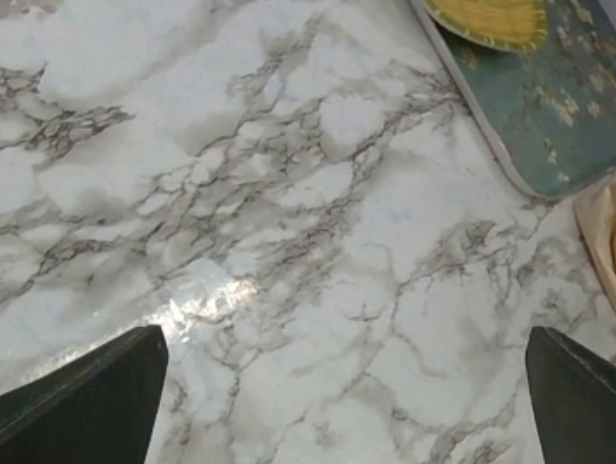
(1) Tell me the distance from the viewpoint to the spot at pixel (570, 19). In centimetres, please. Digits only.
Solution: 75.7
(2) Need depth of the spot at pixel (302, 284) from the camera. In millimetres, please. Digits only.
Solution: 459
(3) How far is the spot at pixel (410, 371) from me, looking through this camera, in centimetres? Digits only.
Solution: 47.4
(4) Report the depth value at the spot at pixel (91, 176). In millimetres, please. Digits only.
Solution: 417
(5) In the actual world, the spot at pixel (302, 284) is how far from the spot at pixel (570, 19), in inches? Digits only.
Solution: 20.0
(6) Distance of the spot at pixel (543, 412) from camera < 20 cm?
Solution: Yes.
